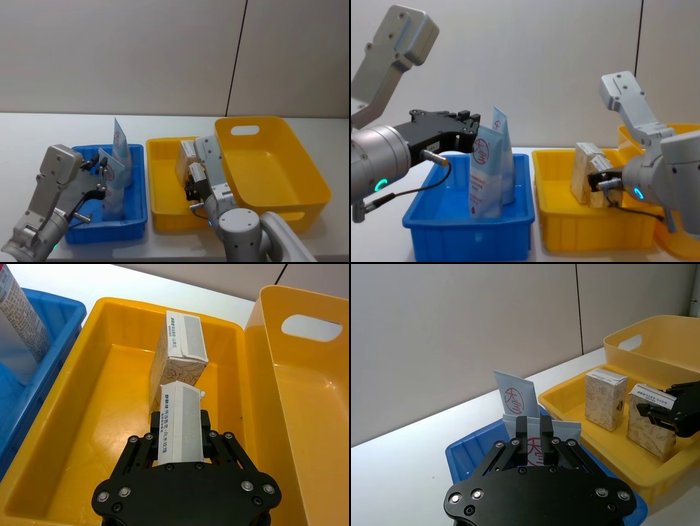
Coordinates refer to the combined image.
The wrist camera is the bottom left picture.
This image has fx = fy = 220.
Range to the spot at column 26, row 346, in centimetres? Roughly 19.8 cm
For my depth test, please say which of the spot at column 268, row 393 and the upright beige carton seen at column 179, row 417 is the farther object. The spot at column 268, row 393
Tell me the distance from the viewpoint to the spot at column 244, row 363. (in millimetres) Roughly 234 mm
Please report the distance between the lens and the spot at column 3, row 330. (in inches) Roughly 6.9 in
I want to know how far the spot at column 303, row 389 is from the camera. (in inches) Roughly 12.8 in
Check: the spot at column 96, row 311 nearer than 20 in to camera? Yes
